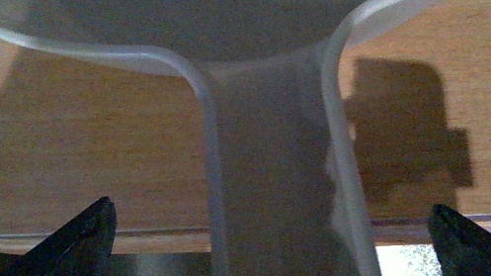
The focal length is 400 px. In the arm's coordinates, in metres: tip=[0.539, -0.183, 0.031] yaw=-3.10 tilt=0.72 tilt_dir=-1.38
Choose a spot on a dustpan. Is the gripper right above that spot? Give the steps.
Dustpan: at (218, 19)
Going straight down, the gripper lands at: (274, 213)
Gap right in the picture: about -0.022 m
Gap up in the picture: about 0.075 m
Picture right, in the arm's axes = (cos(yaw), sin(yaw)) = (cos(-3.10), sin(-3.10)) = (-0.999, -0.042)
Picture up, in the arm's axes = (-sin(yaw), cos(yaw)) = (0.042, -0.999)
Move = gap right * picture right + gap up * picture up = -0.022 * (-0.999, -0.042) + 0.075 * (0.042, -0.999) = (0.025, -0.074) m
New position = tip + move = (0.539, -0.183) + (0.025, -0.074) = (0.564, -0.257) m
Length of the move = sqrt(0.025^2 + (-0.074)^2) = 0.078 m
Lined up (within 0.02 m)? 0.078 >= 0.02, so no
